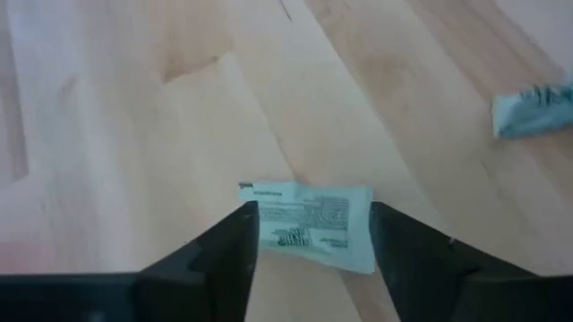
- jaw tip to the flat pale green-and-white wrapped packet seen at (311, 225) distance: 0.006 metres
